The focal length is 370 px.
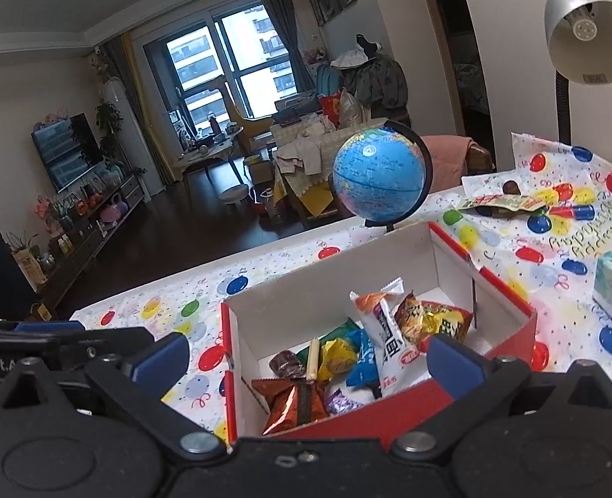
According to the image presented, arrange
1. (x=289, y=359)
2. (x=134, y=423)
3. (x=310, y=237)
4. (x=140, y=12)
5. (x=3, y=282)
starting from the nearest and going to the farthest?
(x=134, y=423) < (x=289, y=359) < (x=310, y=237) < (x=3, y=282) < (x=140, y=12)

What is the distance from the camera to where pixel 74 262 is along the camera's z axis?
270.5 centimetres

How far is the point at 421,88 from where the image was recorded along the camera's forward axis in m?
1.969

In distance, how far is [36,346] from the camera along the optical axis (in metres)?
0.116

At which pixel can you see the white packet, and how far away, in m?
[384,334], 0.331 m

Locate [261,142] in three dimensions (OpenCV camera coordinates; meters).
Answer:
(-0.572, -1.371, 4.608)

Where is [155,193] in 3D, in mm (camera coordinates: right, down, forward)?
(-1994, -731, 4579)

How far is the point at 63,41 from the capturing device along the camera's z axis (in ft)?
10.151

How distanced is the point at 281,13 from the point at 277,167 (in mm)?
3037

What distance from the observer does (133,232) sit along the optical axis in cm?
353.7

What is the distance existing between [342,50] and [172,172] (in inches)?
108.89

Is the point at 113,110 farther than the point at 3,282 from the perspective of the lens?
Yes

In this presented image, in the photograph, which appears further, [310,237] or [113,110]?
[113,110]

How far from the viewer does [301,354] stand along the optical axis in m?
0.449

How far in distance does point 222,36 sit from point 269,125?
55.78 inches

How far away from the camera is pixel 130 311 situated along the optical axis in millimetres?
706

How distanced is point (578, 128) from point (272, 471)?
0.973m

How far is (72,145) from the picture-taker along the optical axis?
134.92 inches
